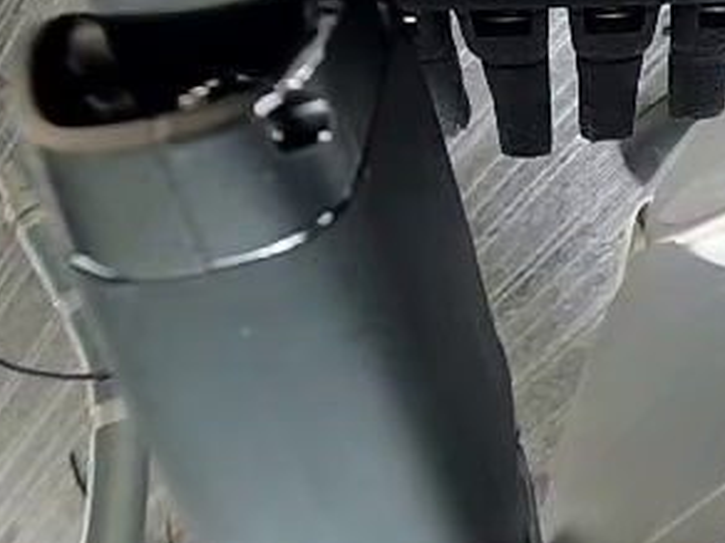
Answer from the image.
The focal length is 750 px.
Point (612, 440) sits 5 inches from the camera.
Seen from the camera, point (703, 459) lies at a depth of 4 inches.
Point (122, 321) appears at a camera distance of 3 inches.
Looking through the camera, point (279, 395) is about 3 inches away.
